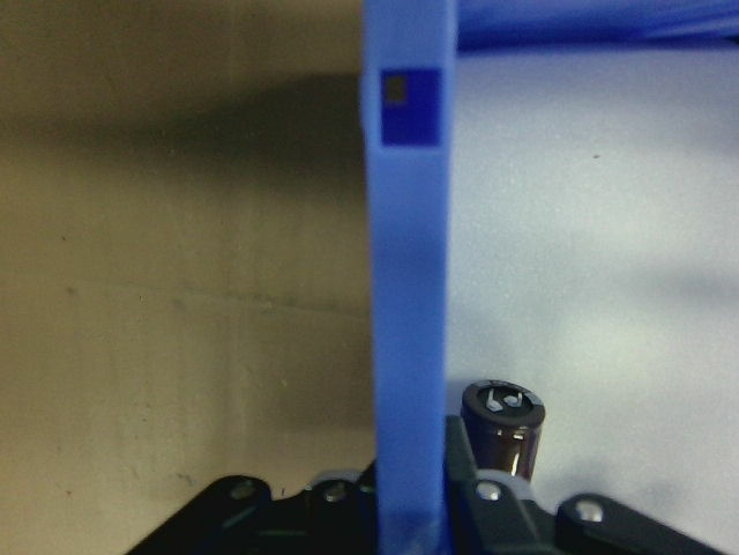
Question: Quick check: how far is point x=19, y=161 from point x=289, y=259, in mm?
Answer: I get 140 mm.

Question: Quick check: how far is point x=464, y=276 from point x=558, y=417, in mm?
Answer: I get 102 mm.

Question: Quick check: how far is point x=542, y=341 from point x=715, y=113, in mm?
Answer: I get 133 mm.

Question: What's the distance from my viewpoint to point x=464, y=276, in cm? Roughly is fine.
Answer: Around 27 cm.

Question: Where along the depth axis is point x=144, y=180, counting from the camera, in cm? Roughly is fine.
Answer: Point x=144, y=180 sits about 26 cm away.

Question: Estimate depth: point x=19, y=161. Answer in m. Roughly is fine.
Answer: Close to 0.26 m.

